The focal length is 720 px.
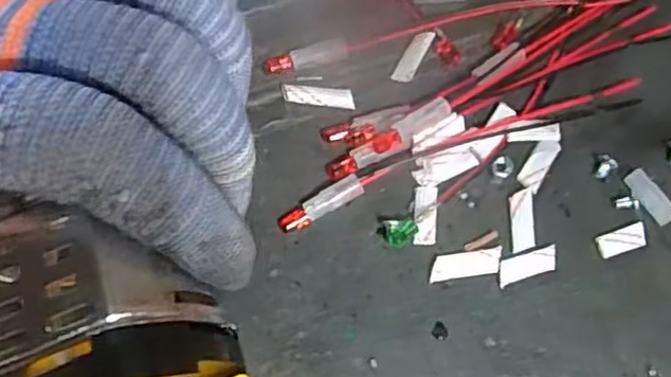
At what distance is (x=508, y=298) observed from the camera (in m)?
0.21

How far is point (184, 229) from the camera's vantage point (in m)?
0.15

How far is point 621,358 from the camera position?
0.21 m

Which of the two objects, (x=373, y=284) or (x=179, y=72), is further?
(x=373, y=284)

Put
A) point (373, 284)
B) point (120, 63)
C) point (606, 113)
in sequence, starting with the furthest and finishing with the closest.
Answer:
point (606, 113) → point (373, 284) → point (120, 63)

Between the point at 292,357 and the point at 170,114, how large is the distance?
0.280 feet

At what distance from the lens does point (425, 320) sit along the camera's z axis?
20.9cm

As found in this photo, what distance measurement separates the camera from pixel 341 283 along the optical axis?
0.693ft

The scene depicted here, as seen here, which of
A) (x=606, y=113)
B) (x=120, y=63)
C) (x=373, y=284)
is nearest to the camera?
(x=120, y=63)

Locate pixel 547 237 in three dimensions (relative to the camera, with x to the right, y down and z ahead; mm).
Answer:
(65, 15, 218)

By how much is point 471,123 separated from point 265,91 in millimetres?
67

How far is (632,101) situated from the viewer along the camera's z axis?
0.24 meters

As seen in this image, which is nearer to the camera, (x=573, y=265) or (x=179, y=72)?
(x=179, y=72)

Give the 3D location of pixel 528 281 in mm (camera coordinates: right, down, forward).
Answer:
(58, 28, 214)

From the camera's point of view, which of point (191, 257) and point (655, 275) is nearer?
point (191, 257)

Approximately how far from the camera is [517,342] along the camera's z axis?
0.681 ft

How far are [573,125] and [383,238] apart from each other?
0.240ft

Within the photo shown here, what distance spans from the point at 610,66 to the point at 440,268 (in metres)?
0.09

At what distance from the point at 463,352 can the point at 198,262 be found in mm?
91

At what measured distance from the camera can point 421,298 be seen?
0.694 feet

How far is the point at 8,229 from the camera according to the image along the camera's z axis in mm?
159

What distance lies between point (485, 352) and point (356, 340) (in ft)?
0.12

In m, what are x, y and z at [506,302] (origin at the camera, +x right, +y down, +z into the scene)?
(0.050, 0.034, 0.211)
